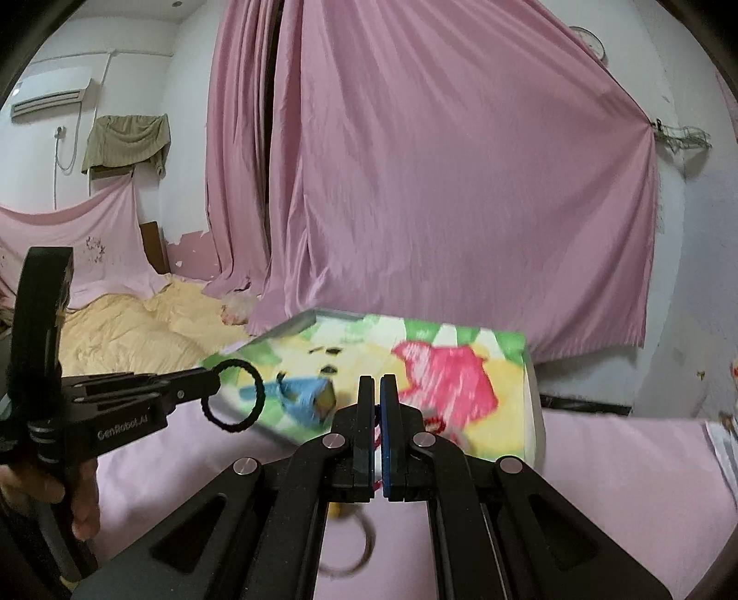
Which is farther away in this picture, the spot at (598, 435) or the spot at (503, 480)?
spot at (598, 435)

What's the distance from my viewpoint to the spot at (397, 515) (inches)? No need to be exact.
7

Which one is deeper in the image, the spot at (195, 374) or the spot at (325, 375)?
spot at (325, 375)

